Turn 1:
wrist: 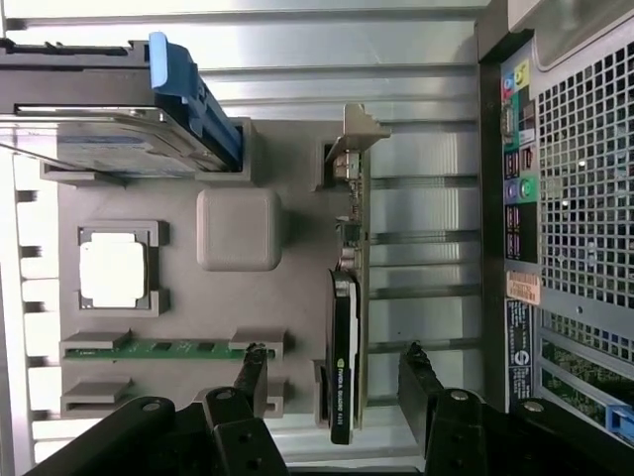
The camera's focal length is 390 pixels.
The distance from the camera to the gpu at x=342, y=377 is 203 millimeters.
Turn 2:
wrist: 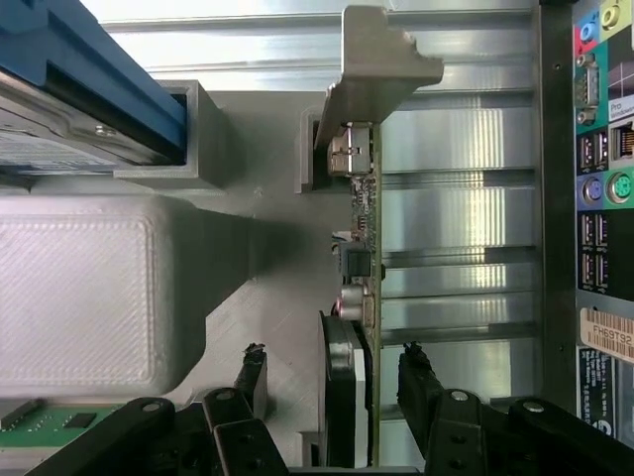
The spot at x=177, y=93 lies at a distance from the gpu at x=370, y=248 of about 96 millimeters.
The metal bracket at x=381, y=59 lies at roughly 70 millimeters from the camera.
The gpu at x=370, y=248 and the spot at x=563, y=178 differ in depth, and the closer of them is the gpu at x=370, y=248.
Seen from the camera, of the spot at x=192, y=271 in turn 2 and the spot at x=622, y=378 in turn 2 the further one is the spot at x=622, y=378 in turn 2.
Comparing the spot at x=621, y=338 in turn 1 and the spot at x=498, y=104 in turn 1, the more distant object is the spot at x=498, y=104 in turn 1.
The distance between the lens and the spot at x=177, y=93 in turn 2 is 150 millimeters.
